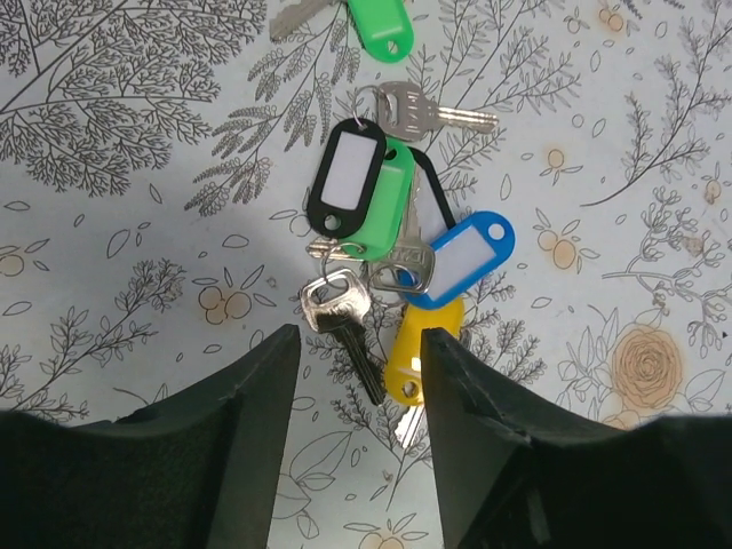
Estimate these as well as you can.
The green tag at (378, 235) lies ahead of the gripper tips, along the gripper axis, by 3.8 centimeters.
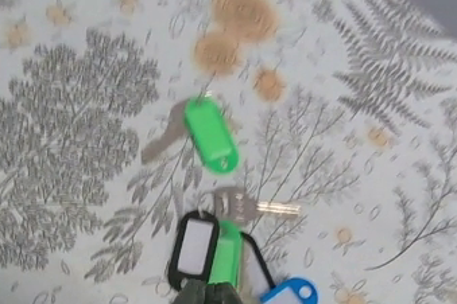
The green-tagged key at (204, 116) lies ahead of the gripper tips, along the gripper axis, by 16.8 centimeters.
